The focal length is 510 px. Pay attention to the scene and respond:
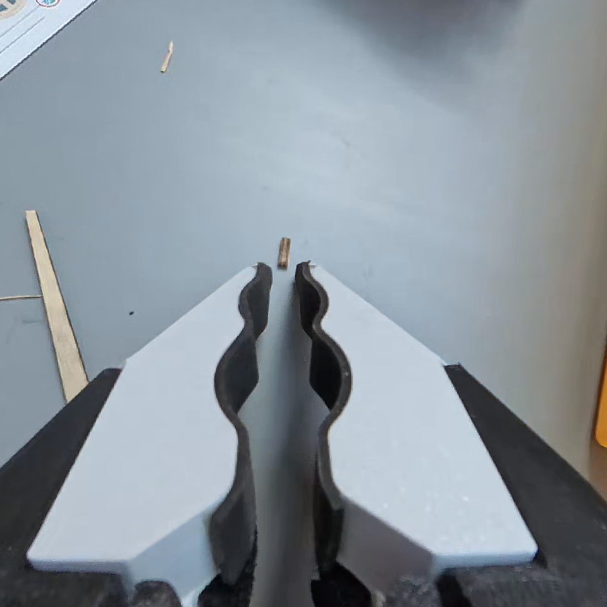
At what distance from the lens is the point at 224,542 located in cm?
7.1

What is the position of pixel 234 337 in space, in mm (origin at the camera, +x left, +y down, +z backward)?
(14, 7, -103)

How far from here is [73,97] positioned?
0.536ft

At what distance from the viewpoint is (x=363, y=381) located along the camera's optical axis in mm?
92

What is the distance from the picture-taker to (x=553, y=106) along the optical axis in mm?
195

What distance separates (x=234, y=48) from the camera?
0.179m

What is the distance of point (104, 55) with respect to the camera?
170 mm

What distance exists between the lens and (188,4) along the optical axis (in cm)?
18.2

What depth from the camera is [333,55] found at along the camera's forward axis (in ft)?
0.609

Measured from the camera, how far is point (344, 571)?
0.439 ft

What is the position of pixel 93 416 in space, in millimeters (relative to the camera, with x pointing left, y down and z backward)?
(35, 19, -84)
